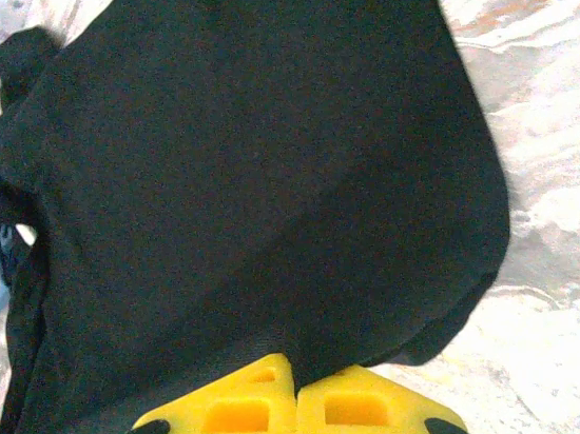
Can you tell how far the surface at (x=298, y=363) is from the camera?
8.3 centimetres
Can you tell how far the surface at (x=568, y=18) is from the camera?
17.0 centimetres
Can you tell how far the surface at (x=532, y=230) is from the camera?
18.0 centimetres
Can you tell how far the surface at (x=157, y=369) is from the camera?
33.2 centimetres
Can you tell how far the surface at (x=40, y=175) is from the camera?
47.1 centimetres
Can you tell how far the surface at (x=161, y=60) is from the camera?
33.3 centimetres
